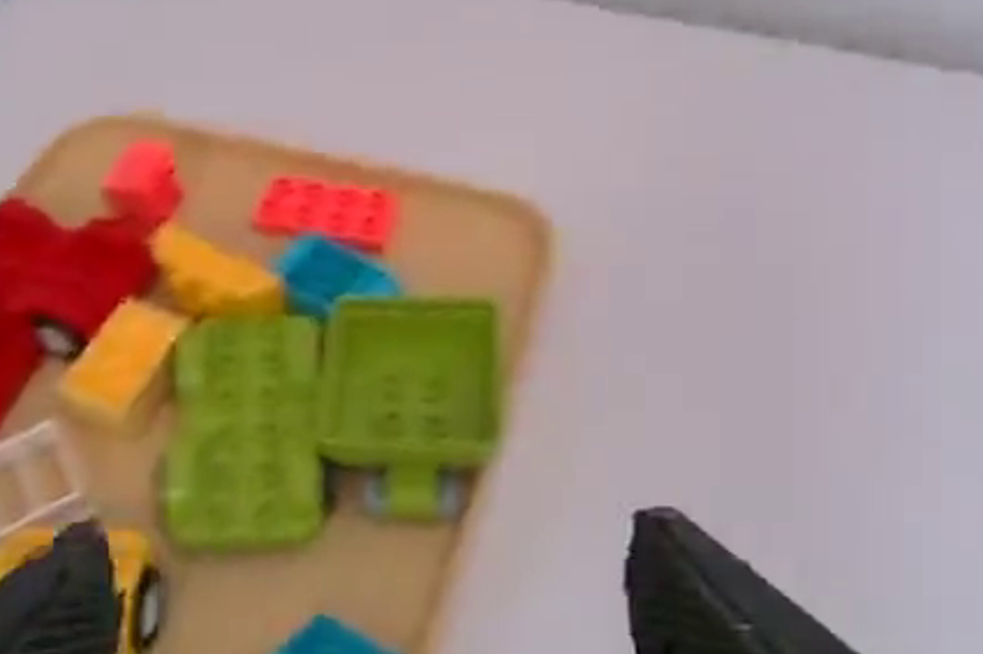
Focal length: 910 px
### To shove the small yellow block located at [123, 361] toward the middle of the image, which side of it do you press on, right or left?
left

### Want the small yellow block located at [123, 361] closer to the image centre? Push it from which side, left or right?
left

